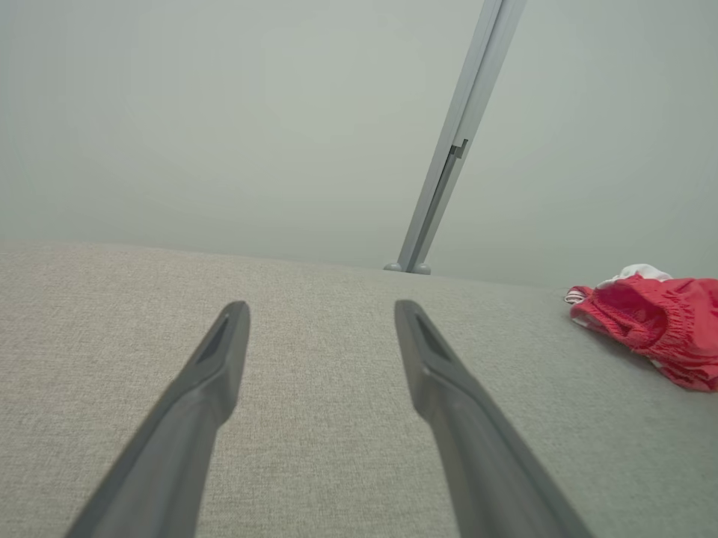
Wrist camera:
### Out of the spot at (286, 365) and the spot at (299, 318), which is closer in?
the spot at (286, 365)

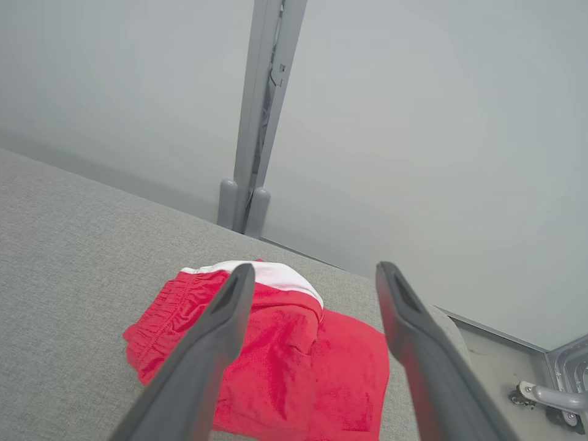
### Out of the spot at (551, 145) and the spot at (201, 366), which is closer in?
the spot at (201, 366)

